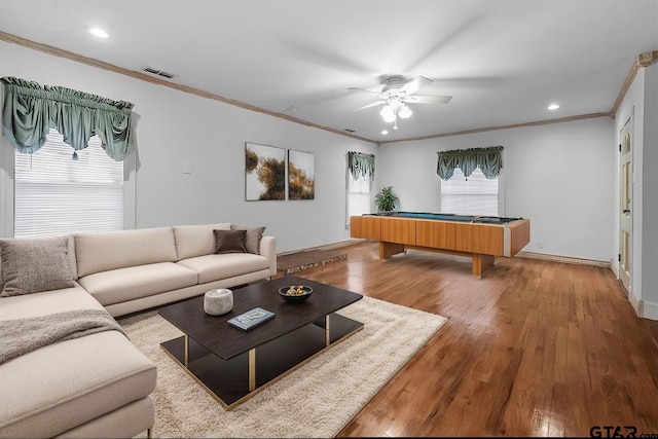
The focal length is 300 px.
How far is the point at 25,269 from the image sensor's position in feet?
7.42

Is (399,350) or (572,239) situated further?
(572,239)

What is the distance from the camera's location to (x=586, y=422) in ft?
4.94

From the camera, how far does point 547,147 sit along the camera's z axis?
5.34 m

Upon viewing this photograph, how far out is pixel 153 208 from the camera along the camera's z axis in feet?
12.3

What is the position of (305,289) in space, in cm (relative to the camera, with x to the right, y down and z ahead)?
(-18, 55, 238)

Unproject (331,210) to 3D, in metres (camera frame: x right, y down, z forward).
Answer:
(0.05, -0.20, 6.39)

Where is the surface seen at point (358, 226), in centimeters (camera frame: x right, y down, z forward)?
(51, 13, 530)

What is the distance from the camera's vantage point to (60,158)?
309cm

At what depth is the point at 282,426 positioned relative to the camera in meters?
1.49

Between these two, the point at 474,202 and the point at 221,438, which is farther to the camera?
the point at 474,202

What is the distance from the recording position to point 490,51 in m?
2.94

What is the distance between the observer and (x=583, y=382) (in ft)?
6.05

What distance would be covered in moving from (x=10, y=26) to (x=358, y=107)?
12.8 ft

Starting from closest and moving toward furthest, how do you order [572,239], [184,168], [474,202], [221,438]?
[221,438] < [184,168] < [572,239] < [474,202]

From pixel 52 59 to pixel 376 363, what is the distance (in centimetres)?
411

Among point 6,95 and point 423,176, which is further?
point 423,176

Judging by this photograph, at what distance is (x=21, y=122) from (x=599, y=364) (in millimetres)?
5078

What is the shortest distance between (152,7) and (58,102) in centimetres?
154

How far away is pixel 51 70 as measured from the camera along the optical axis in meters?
2.99

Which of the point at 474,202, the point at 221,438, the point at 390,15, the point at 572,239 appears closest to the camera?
the point at 221,438

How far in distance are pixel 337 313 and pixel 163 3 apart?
2907 mm

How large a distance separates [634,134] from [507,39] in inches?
72.5
